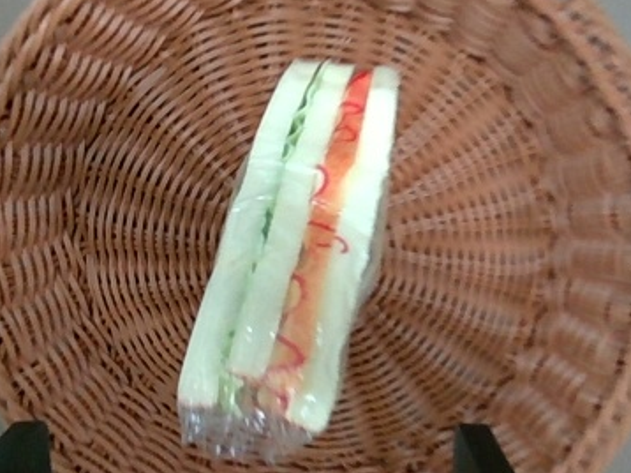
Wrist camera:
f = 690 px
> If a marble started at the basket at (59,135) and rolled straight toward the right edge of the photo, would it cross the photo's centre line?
Yes.
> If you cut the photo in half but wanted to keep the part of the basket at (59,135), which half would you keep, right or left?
Left.
